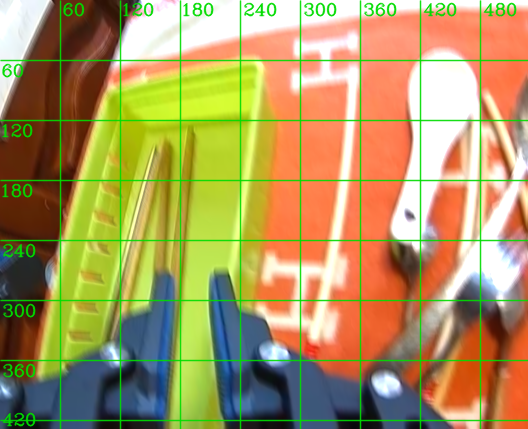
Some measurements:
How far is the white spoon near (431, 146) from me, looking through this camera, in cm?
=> 17.6 cm
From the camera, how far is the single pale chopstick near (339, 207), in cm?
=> 19.7 cm
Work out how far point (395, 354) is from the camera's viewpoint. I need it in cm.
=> 16.3 cm
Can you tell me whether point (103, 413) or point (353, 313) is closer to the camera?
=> point (103, 413)
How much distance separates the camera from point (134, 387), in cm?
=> 7.3 cm
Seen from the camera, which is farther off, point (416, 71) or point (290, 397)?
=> point (416, 71)
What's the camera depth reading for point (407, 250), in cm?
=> 17.3 cm
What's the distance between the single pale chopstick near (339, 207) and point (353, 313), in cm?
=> 5.5 cm
